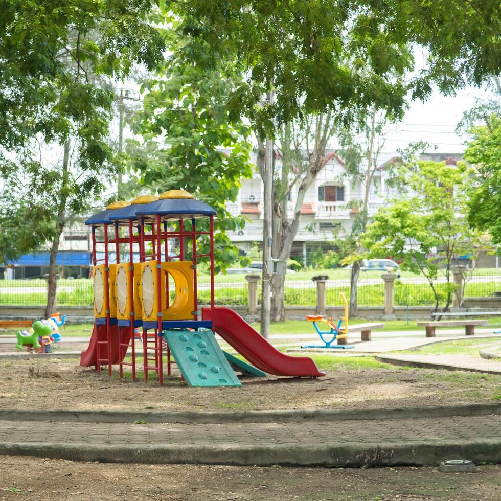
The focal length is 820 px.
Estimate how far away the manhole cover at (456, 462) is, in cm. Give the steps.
Endpoints: (442, 462), (472, 462)
True size ≈ 25.0 cm
Size in the image = 472 - 442 = 30 px
Depth = focal length * true size / size in the image = 820 * 25.0 / 30 = 683.3 cm
